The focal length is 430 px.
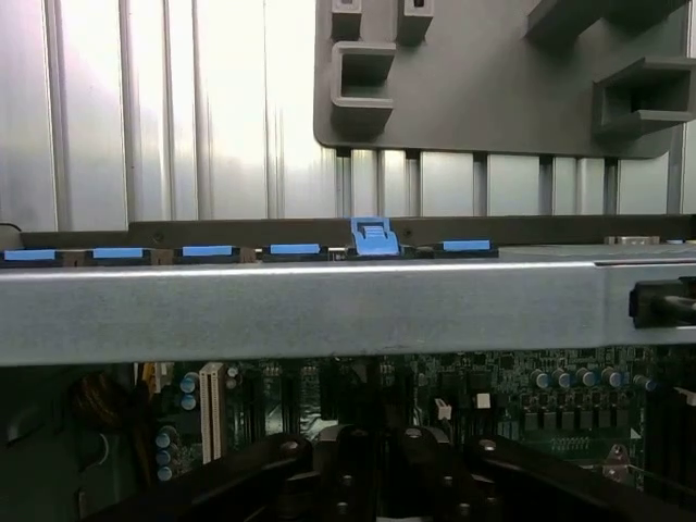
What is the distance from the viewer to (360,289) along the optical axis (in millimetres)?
81

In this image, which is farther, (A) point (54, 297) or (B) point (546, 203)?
(B) point (546, 203)

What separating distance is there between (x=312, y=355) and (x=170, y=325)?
0.027 metres

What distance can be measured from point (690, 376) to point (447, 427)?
0.145m

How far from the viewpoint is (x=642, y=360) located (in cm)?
24.2

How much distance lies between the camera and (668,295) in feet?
0.273

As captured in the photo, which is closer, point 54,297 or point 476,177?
point 54,297

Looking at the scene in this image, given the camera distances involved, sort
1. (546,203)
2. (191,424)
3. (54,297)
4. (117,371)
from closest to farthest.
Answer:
(54,297)
(117,371)
(191,424)
(546,203)

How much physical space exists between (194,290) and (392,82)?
200 millimetres

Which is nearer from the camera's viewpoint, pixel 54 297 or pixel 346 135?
pixel 54 297

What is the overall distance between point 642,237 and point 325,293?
0.233 meters

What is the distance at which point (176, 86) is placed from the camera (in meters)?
0.239

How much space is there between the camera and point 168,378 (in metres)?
0.225

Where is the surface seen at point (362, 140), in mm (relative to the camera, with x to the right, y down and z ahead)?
(9, -71, 244)

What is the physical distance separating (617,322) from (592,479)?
0.104 feet

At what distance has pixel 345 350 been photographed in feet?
0.268

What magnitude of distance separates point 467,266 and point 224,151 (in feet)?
0.641

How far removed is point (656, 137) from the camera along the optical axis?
0.827 ft

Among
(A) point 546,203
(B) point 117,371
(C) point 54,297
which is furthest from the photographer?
(A) point 546,203

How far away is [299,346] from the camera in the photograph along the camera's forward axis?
81 millimetres

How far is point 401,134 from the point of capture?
0.796 ft

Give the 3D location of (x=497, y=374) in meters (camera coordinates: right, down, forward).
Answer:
(0.085, 0.061, 0.239)

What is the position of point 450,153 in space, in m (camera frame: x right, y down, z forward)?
(0.060, -0.065, 0.248)
